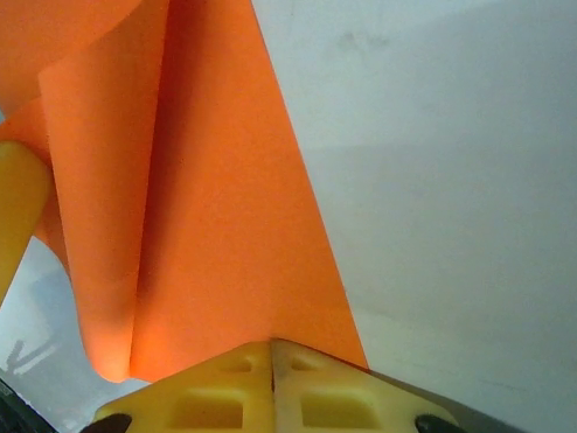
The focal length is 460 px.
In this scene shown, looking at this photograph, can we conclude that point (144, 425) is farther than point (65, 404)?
No

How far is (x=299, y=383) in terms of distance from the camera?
7.4cm

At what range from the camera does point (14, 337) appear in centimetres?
29.3

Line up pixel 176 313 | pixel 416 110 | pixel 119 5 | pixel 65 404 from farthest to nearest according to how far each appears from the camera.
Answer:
pixel 65 404, pixel 176 313, pixel 119 5, pixel 416 110

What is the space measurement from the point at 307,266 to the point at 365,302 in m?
0.011

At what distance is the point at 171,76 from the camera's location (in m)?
0.073

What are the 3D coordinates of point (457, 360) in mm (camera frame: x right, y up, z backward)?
(24, -20, -66)

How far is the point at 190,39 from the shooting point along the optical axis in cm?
6.7

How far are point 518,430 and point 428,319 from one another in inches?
0.75

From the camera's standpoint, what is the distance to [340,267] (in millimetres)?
72

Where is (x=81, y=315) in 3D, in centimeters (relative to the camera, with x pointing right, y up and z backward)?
(-5.3, -2.6, -11.6)

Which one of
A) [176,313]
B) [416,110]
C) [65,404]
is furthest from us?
[65,404]

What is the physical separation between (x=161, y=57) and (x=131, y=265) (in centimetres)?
5.1

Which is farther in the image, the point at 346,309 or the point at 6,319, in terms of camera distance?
the point at 6,319

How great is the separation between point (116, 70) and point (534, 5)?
0.051 metres

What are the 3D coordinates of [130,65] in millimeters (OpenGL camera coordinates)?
(-22, 21, -63)

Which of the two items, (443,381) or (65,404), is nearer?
(443,381)

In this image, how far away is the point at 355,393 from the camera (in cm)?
7.3

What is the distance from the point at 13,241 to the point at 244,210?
0.195 ft

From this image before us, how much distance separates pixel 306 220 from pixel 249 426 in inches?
1.19

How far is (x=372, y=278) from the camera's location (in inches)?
2.70

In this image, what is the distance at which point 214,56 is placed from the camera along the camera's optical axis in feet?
0.217

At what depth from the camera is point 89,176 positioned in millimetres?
76
